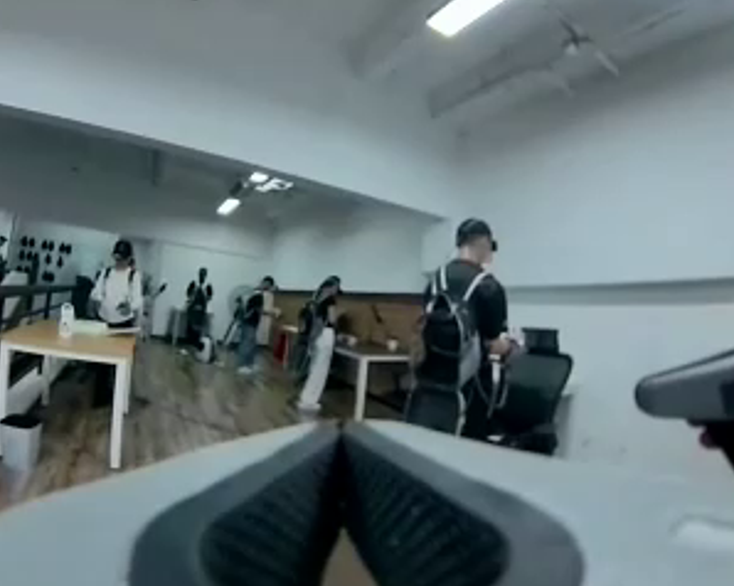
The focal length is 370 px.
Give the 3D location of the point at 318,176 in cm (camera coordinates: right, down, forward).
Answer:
(-34.7, -86.3, 261.9)

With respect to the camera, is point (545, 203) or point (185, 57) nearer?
point (185, 57)

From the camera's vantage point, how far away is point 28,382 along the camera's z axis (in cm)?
229.4

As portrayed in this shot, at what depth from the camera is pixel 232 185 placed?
15.207 ft

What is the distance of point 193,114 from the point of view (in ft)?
6.872

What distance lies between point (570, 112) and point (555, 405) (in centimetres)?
211.4

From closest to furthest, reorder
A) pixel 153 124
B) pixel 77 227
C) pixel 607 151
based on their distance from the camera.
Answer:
pixel 153 124 < pixel 607 151 < pixel 77 227

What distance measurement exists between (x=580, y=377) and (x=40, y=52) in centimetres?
424.7

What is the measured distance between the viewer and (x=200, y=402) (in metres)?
3.384

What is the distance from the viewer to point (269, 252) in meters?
5.014

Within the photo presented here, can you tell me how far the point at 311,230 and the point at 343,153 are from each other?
2679 millimetres

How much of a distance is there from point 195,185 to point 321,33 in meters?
2.737

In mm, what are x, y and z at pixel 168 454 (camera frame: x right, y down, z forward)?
(-1278, 1109, 2198)

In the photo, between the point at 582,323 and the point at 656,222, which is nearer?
the point at 656,222

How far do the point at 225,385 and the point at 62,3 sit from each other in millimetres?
3975

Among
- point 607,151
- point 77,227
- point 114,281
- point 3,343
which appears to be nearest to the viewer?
point 3,343

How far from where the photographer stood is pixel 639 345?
219.7 cm

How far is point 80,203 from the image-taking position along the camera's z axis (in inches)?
140.53

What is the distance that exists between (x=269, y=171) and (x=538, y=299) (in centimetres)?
225.3

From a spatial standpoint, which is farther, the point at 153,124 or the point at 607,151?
the point at 607,151

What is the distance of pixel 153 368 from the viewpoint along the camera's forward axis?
422.6 centimetres

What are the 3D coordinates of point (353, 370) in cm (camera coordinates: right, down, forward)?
(-16.5, 100.1, 477.7)

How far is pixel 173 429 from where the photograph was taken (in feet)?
8.560
